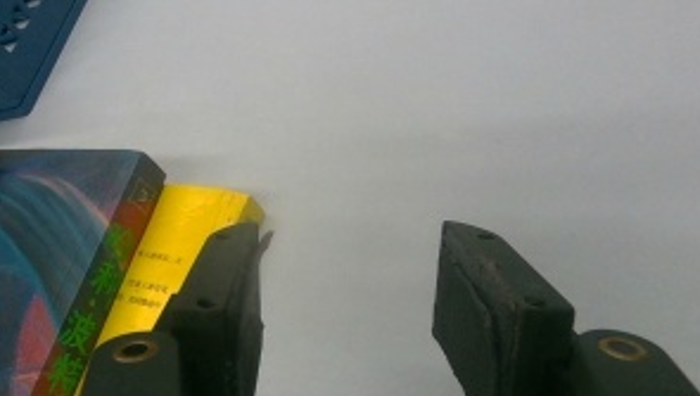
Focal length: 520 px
Tell me the distance from the viewpoint to the point at 409,314.
Answer:
154 millimeters
camera to the point at 157,20 distance pls
Answer:
292 millimeters
farther from camera: the point at 660,363 than the point at 160,193? Yes or no?
Answer:
no
Could you figure out which of the point at 658,86 and the point at 124,13 is farther away?
Answer:
the point at 124,13
How far is the point at 492,335 from where the picture was taken?
Answer:
76 millimeters
Not the pixel distance, the real one: how far is the point at 492,335 from the point at 409,314?
Answer:
79 millimeters
